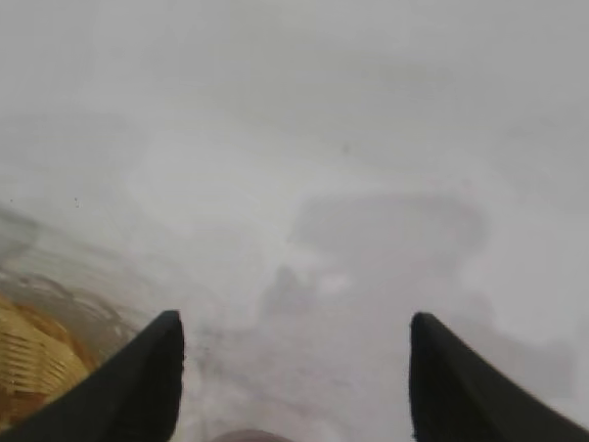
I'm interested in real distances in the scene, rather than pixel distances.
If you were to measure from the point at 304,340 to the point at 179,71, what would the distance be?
147mm

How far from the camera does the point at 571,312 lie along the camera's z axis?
220 millimetres

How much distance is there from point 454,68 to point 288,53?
0.08 meters

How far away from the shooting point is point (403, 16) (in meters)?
0.25

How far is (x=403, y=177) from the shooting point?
0.24 m

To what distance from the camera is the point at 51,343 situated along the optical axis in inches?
8.96

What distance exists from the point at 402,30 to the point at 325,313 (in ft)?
0.45

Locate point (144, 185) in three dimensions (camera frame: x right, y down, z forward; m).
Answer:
(-0.074, -0.018, 0.262)

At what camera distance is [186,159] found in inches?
10.22

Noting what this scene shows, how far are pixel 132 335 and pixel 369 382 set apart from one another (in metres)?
0.11

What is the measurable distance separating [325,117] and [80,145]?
12.7 cm

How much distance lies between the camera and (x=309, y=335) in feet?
0.78

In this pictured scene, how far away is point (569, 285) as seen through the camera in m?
0.22

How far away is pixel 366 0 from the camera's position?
0.26 meters

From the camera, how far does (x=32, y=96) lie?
0.28m

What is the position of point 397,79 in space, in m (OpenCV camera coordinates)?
(0.048, -0.067, 0.246)

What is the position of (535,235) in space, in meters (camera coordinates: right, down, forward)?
(0.103, 0.006, 0.226)

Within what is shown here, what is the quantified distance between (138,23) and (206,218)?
0.11 meters
